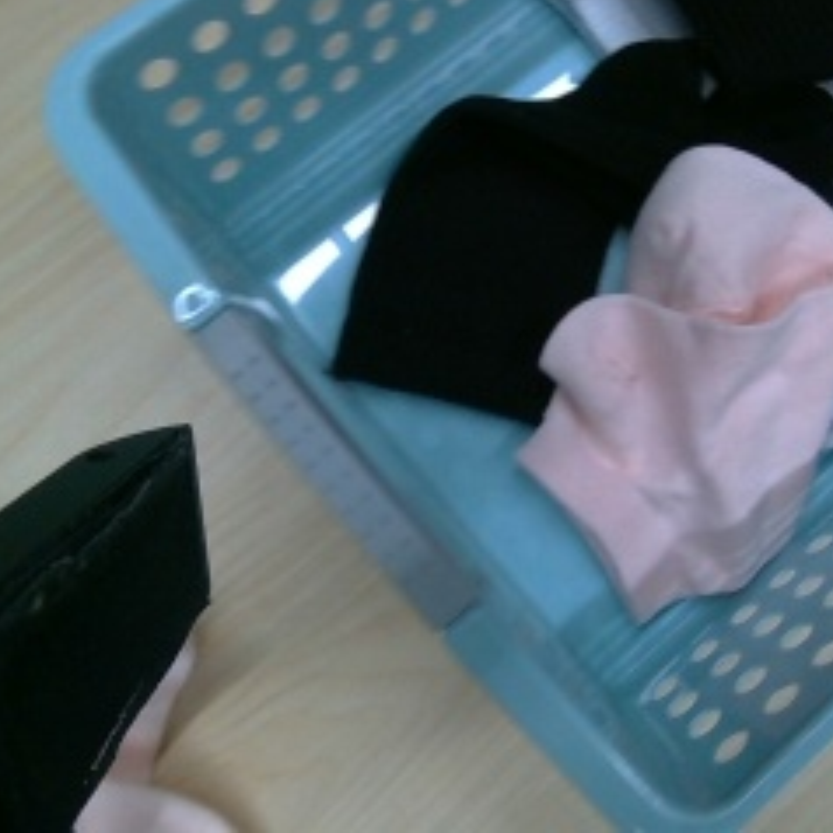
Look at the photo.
Which is nearer to bumping into the top border of the picture: the pink sock near (701, 421) or the black sock near (498, 239)? -> the black sock
With a gradient filter shading the upper part of the frame, which of the pink sock near (701, 421) or the black sock near (498, 239) receives heavier shading? -> the black sock
After a 90-degree clockwise rotation of the image, is the black sock near (498, 239) positioned below or above the pink sock near (701, 421)? -> above
